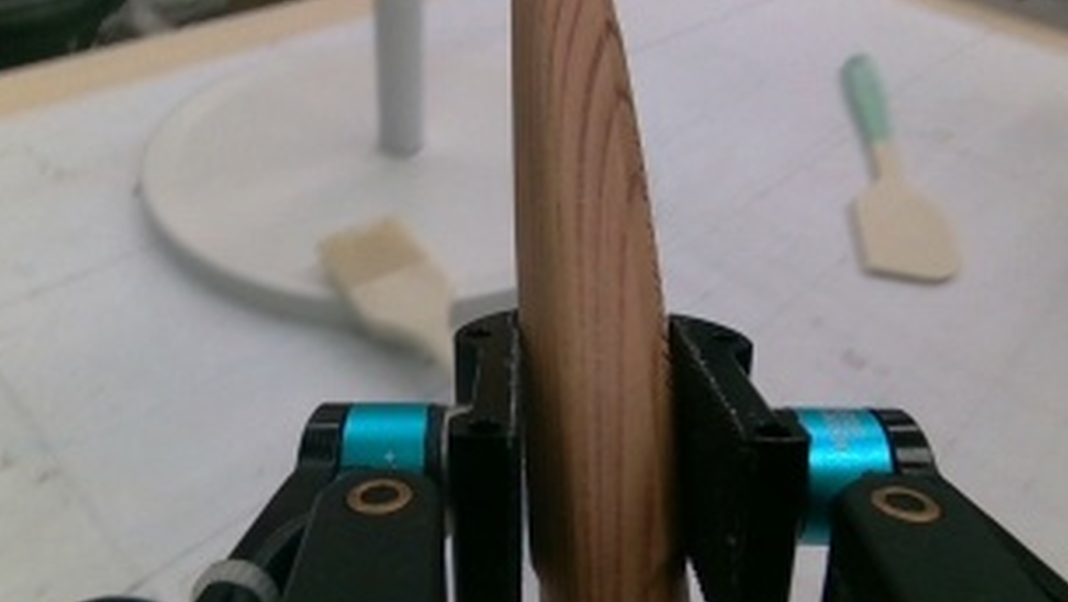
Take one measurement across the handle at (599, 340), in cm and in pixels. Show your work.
Real size: about 1.6 cm
Edge pixels: (523, 346), (666, 335)
Apparent size = sqrt((666 - 523)^2 + (346 - 335)^2) = 143 px
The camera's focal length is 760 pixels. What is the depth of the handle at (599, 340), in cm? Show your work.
Distance = focal length * real size / apparent size = 760 * 1.6 / 143 = 8.5 cm
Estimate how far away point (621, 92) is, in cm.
9.3
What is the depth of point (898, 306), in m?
0.29
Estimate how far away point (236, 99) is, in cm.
34.7
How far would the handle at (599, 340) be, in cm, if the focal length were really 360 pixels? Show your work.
Distance = focal length * real size / apparent size = 360 * 1.6 / 143 = 4.0 cm
